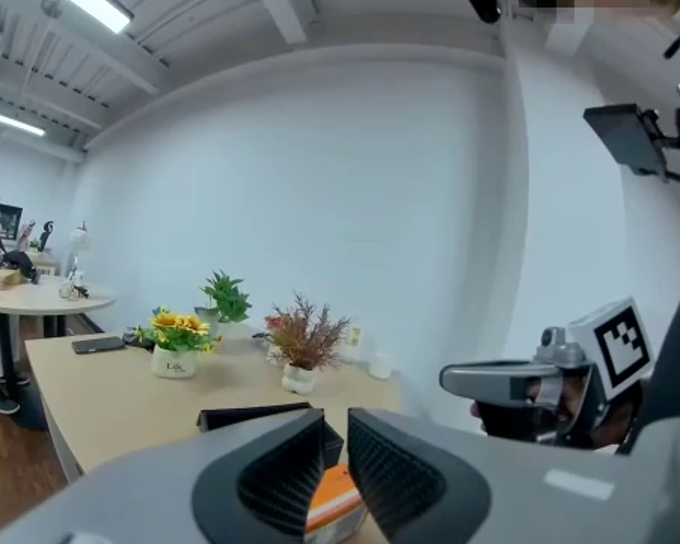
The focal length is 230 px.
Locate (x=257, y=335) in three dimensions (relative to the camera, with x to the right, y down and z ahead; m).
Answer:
(-0.413, 0.309, 1.056)

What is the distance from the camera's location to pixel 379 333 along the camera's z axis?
41.76 inches

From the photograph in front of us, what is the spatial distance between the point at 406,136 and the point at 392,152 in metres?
0.135

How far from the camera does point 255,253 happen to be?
1.314m

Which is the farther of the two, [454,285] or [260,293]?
[260,293]

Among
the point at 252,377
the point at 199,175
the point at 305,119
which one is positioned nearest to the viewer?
the point at 252,377

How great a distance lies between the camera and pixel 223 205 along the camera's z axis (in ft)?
4.768

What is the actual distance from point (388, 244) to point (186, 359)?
37.84 inches

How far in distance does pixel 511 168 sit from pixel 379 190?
72.2 centimetres

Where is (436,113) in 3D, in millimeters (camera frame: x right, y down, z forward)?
(551, -930, 1154)

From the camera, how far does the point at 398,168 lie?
1.163 metres

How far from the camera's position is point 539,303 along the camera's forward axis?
676 mm

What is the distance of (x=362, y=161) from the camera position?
1222 millimetres

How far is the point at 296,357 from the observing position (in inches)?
23.90

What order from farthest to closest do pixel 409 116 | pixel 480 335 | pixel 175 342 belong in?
pixel 409 116, pixel 480 335, pixel 175 342

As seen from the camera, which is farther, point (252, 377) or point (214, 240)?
point (214, 240)

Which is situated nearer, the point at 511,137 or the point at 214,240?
the point at 511,137

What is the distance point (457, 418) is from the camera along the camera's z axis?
0.825 m

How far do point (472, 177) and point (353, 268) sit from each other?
0.786m

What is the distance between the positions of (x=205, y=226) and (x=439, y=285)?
153.3 cm

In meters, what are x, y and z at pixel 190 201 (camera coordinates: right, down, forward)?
(-1.145, -0.577, 1.566)

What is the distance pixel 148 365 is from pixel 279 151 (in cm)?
138.3

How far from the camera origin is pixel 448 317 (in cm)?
99.5
